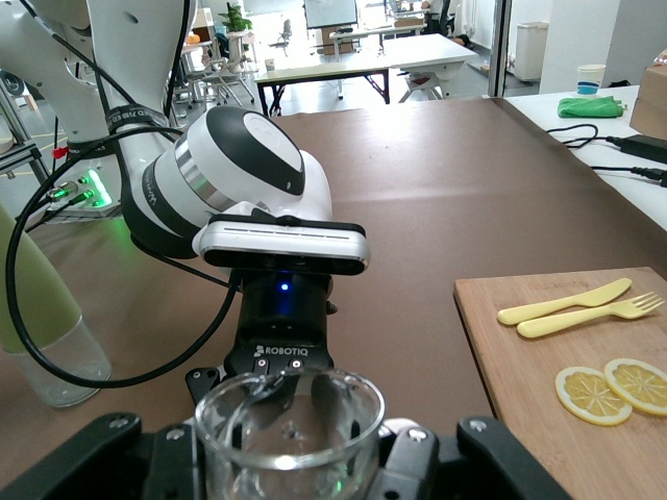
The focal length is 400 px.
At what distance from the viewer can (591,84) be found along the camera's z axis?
3.992 ft

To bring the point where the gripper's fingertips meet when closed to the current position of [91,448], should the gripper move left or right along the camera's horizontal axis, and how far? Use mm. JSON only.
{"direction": "left", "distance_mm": 44}

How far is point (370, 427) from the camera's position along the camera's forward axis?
0.11 metres

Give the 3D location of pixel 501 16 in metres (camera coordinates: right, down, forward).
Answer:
(0.503, -0.716, 1.213)

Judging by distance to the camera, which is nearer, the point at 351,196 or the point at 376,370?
the point at 376,370

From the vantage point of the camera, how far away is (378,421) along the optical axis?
0.365 ft

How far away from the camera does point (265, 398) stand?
0.427 feet

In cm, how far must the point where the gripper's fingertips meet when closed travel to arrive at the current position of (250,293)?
15.9

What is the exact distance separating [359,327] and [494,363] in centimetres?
15.6

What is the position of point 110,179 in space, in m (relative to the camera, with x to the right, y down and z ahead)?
(-0.472, -0.152, 0.840)

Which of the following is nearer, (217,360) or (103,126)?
(217,360)

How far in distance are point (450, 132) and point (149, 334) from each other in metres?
0.89

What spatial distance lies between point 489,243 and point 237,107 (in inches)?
16.51

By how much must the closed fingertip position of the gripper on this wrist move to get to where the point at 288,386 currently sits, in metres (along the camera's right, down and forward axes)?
(-0.006, -0.014, -0.027)

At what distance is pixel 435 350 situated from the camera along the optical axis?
1.434ft

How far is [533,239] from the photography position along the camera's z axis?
599 millimetres

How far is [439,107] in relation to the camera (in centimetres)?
130.6

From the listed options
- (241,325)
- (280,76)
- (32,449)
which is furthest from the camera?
(280,76)

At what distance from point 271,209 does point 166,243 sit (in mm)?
114

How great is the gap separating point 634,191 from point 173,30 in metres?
0.75

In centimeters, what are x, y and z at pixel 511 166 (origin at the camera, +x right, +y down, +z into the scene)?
(36.7, -18.0, 84.1)

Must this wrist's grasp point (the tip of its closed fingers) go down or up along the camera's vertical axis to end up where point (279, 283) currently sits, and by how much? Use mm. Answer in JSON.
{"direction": "up", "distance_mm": 36}

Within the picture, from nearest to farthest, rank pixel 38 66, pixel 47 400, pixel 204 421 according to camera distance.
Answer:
pixel 204 421, pixel 47 400, pixel 38 66

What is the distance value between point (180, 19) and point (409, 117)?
93.7 cm

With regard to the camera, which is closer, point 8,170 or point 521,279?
point 521,279

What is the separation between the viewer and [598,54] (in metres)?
2.33

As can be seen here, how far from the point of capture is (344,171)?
917mm
